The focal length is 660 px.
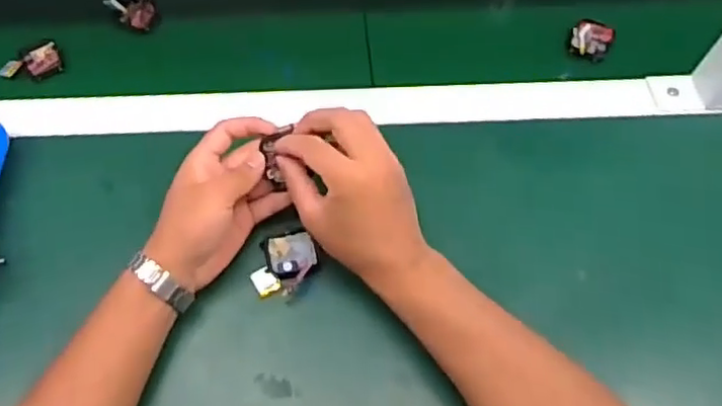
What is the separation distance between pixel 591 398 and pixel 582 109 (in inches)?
10.71

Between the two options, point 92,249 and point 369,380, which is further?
point 92,249

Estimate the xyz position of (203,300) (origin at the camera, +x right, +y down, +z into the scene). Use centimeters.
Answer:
(-12.4, 7.5, 50.9)

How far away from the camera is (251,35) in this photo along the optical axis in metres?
0.64

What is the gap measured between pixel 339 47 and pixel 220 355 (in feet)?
1.03

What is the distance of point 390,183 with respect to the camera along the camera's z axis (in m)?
0.45

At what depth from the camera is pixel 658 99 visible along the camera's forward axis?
617 mm

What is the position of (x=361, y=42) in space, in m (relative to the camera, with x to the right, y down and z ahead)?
(-0.001, -0.158, 0.638)

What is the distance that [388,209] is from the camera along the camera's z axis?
0.45m

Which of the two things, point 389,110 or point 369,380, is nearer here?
point 369,380

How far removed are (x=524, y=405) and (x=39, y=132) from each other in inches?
17.40

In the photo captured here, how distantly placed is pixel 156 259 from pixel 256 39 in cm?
27.1

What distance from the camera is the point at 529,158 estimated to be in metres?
0.60

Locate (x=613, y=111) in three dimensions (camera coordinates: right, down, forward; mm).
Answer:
(220, -83, 611)

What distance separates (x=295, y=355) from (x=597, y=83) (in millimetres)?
375

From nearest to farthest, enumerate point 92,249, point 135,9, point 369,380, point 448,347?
1. point 448,347
2. point 369,380
3. point 92,249
4. point 135,9

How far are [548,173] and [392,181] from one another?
20.3 centimetres

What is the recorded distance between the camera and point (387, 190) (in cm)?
45.2

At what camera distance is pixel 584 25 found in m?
0.64

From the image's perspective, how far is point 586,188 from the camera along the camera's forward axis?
59.7 centimetres

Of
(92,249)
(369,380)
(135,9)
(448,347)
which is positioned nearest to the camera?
(448,347)

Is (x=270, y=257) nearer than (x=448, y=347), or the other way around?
(x=448, y=347)

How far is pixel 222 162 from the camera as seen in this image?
505 mm
